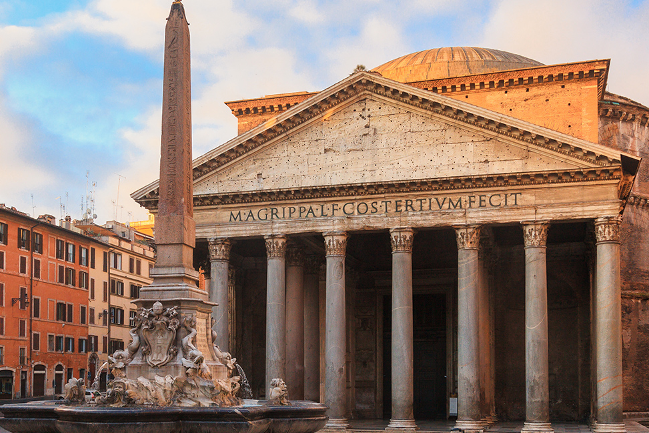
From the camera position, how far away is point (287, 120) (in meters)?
26.8

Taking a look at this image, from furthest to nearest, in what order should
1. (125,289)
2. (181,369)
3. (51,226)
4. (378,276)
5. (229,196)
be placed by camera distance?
(125,289), (51,226), (378,276), (229,196), (181,369)

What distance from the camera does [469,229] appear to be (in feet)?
81.6

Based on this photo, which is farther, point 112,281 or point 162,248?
point 112,281

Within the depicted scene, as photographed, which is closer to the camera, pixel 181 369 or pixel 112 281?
pixel 181 369

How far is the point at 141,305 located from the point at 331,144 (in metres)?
14.6

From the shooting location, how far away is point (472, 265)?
2467cm

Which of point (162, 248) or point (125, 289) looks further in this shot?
point (125, 289)

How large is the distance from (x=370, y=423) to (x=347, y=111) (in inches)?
397

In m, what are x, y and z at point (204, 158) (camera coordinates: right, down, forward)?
(-3.75, -1.81, 27.23)

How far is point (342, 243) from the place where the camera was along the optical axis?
26108 millimetres

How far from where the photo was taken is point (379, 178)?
2597 centimetres

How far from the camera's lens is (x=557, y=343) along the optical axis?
3073 centimetres

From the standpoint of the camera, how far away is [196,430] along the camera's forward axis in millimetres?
11521

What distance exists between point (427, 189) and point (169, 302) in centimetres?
1380

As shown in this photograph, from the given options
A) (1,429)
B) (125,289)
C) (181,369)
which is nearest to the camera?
(181,369)

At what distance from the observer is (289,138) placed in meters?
27.1

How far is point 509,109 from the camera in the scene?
32.4 m

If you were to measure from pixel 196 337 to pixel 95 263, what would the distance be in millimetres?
40076

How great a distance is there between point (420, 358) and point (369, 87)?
37.2ft

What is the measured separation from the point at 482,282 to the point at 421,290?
18.5ft

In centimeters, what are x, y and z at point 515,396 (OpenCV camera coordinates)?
(658, 621, 3036)

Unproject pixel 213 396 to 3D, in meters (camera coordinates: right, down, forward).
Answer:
(-1.56, 2.53, 12.30)
